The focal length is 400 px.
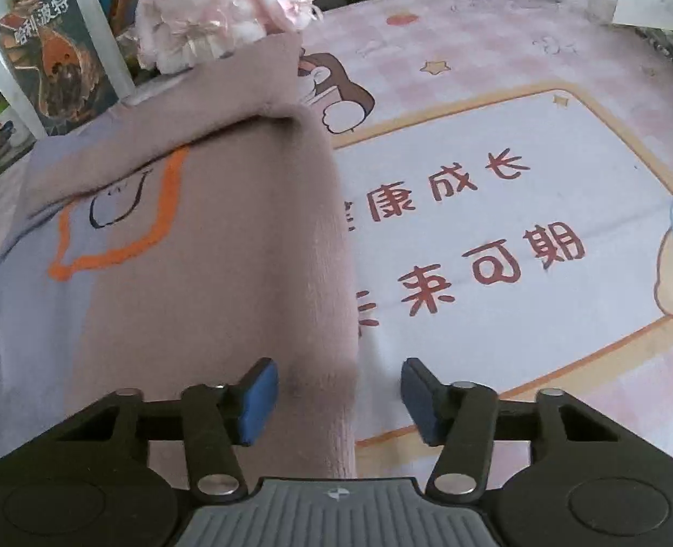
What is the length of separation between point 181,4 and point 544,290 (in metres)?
0.467

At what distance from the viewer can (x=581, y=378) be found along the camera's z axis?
141 millimetres

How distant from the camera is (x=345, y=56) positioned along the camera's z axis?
0.350 m

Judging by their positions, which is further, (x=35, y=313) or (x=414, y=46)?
(x=414, y=46)

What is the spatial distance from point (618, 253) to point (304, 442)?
17.1 cm

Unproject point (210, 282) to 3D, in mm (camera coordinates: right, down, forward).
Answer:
(-69, 5, 215)

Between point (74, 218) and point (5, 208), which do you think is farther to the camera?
point (5, 208)

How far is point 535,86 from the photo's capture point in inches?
10.11

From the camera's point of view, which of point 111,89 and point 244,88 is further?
point 111,89

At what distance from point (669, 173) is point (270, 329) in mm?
254

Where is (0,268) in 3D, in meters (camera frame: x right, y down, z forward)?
(-0.344, -0.004, 0.307)

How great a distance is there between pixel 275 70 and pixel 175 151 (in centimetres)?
12.2

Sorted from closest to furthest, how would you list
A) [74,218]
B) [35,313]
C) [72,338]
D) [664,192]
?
[664,192], [72,338], [35,313], [74,218]

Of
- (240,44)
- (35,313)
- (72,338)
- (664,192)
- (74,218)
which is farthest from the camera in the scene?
(240,44)

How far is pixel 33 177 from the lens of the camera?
1.156 feet

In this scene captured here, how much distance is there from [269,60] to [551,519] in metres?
0.412

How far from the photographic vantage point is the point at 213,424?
76mm

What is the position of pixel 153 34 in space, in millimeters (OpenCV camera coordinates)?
(-233, -304, 410)

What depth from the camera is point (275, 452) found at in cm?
13.8

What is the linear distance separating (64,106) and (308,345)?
1.796ft

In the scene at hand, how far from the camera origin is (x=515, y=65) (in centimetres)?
28.0

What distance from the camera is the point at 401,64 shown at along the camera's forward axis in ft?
1.042

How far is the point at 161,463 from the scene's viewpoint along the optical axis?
0.484 feet
